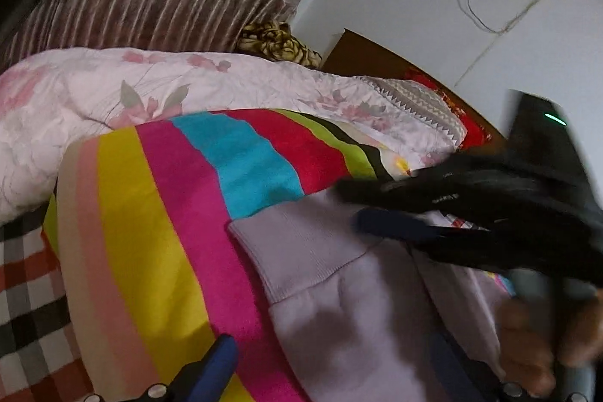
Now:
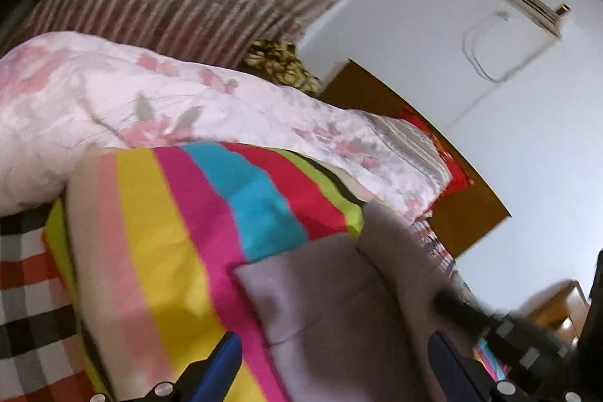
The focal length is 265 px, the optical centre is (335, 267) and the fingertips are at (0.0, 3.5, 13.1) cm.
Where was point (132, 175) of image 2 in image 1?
[114, 153]
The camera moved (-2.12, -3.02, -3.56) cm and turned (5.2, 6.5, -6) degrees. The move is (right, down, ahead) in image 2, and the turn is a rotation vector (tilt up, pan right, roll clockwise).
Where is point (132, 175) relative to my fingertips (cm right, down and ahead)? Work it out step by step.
Match in image 1: (114, 153)
Lens distortion: too large to triangulate
Depth by eye ≈ 17.5 cm
Right of the camera ≈ -18.3 cm
Down from the camera ≈ -8.2 cm
From the fingertips = (right, down, depth) - fingertips = (-18.3, -8.2, 17.5) - (0.0, 3.5, 13.1) = (-18.3, -11.7, 4.4) cm
Between the fingers? no
